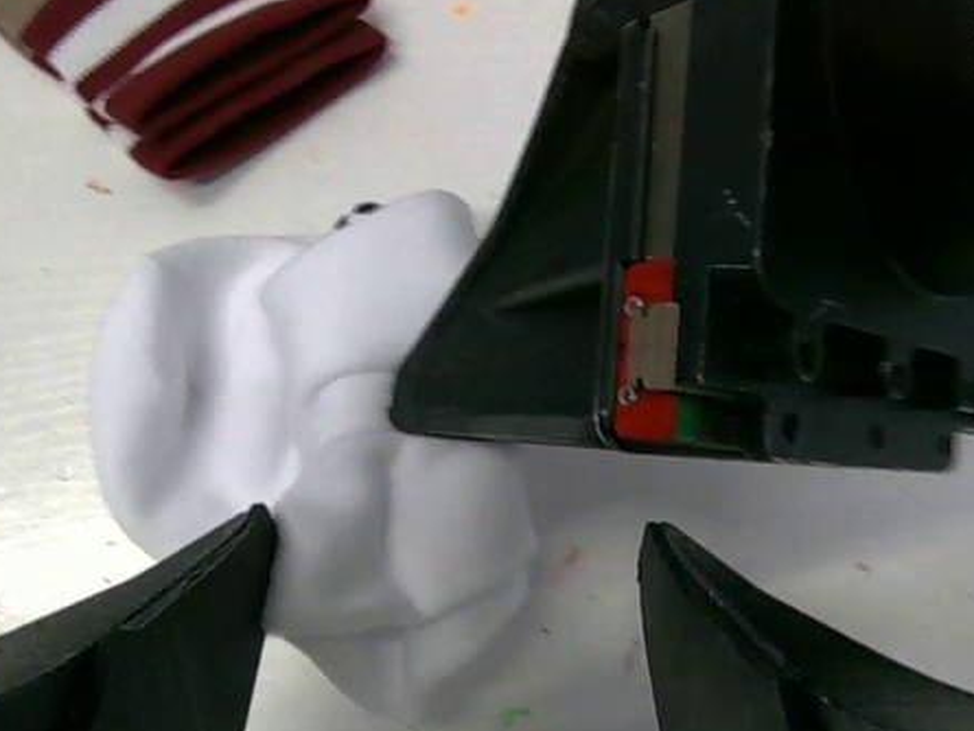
Viewed in portrait after an anticlockwise quarter-turn, does the brown sock at (195,25) lie toward the bottom or top?
Bottom.
Of two statements, 'the brown sock at (195,25) is left of the centre' and 'the brown sock at (195,25) is right of the centre', which is false, the first or the second?
The second.
Which way, left or right, should you tell someone standing in front of the camera and facing it to turn so the white fabric at (248,353) is straight ahead?
Right.
